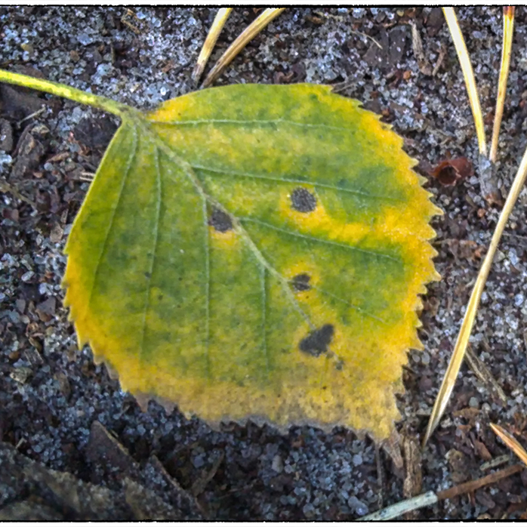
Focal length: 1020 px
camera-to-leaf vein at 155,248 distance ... 10.7 cm
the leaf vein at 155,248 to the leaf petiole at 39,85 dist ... 2.2 cm
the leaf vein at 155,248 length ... 2.2 cm
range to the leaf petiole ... 10.9 cm
